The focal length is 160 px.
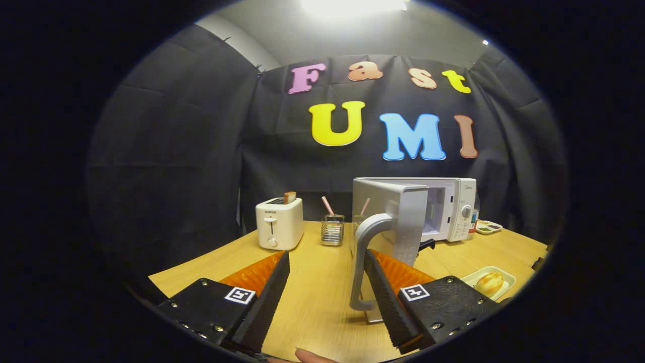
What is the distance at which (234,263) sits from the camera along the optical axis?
1.273 feet

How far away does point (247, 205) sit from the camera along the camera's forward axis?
920 millimetres

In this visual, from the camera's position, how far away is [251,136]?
0.897m

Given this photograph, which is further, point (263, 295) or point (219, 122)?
point (219, 122)

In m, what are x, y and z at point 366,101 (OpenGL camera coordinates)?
(0.222, 0.560, -0.789)

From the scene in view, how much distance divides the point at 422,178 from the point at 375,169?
1.208ft

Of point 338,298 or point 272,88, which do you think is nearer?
point 338,298

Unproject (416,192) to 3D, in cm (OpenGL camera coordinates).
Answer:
(9.3, -0.5, -15.5)

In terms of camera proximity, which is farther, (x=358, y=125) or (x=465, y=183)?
(x=358, y=125)

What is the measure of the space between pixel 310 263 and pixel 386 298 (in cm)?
40.2

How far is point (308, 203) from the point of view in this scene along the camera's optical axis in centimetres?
87.4

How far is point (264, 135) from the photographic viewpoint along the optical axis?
890mm

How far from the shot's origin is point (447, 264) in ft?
0.987

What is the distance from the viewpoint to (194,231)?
0.567 m

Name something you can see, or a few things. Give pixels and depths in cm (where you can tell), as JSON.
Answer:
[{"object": "plate", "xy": [506, 277]}, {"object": "microwave", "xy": [443, 206], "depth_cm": 42.8}, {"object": "toaster", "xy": [278, 223], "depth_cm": 49.0}, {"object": "wooden table", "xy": [323, 282], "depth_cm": 33.2}]

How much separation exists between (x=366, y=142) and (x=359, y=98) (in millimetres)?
327

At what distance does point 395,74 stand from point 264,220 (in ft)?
3.835

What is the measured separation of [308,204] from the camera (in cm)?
87.4
